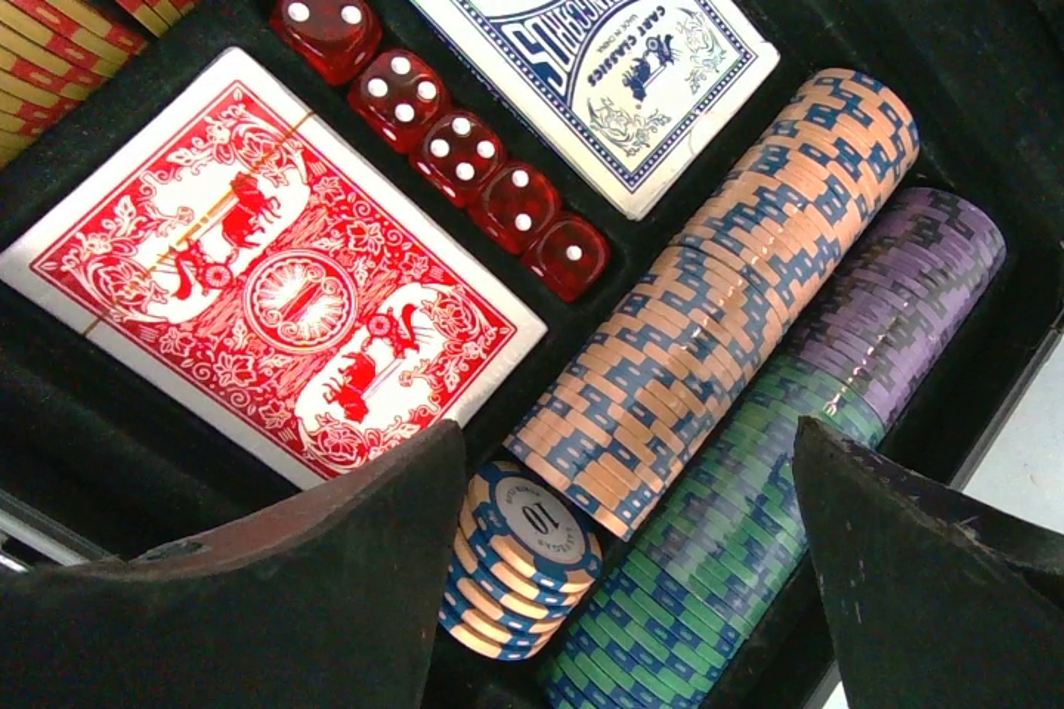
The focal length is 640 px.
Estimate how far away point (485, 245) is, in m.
0.158
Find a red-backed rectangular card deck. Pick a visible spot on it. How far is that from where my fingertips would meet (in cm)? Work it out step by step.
Where the fingertips would meet: pixel (626, 430), depth: about 14.9 cm
Red-backed rectangular card deck: pixel (238, 259), depth: about 13.4 cm
Ahead = object depth - fingertip depth = 13.4 - 14.9 = -1.5 cm
Right of the fingertips: about -8.2 cm
Down from the fingertips: about -3.8 cm
Straight-line distance = sqrt(ahead^2 + right^2 + down^2) = sqrt((-1.5)^2 + (-8.2)^2 + (-3.8)^2) = 9.2 cm
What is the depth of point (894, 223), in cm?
18.6
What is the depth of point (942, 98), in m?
0.172
